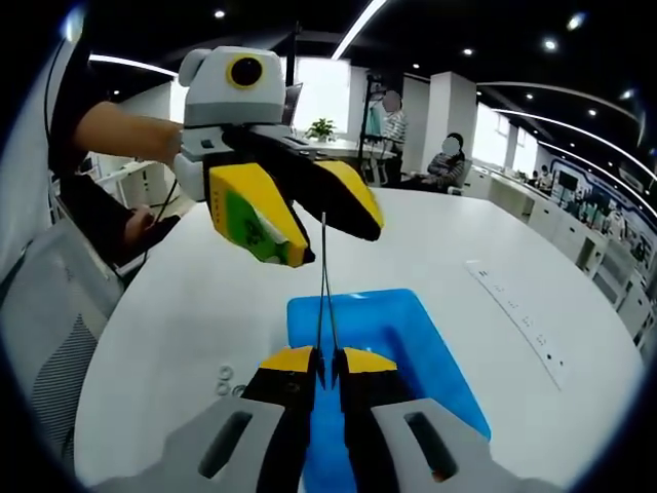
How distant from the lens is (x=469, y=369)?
170 mm

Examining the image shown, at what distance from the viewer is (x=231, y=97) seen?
0.108m

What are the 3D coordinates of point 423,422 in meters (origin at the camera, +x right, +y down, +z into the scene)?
(0.029, 0.053, 0.046)

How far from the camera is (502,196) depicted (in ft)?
7.133

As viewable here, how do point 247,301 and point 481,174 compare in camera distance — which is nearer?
point 247,301

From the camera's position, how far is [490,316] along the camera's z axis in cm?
23.2

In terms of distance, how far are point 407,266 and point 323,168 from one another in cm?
26.3

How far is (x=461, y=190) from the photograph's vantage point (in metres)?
1.755

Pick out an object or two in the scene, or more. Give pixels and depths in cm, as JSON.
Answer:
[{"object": "container", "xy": [390, 329], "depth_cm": 21.3}]

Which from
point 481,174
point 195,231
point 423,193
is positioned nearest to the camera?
point 195,231

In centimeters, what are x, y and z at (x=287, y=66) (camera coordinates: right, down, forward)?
(-17.2, -75.6, 63.7)

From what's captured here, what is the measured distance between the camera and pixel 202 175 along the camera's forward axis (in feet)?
0.288

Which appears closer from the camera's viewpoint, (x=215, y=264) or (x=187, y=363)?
(x=187, y=363)

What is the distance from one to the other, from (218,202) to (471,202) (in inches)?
35.68

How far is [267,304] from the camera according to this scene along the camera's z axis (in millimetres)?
242

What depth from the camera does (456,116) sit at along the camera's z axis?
292.2 centimetres

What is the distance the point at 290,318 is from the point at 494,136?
5.932m

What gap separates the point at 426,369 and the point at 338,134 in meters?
4.368
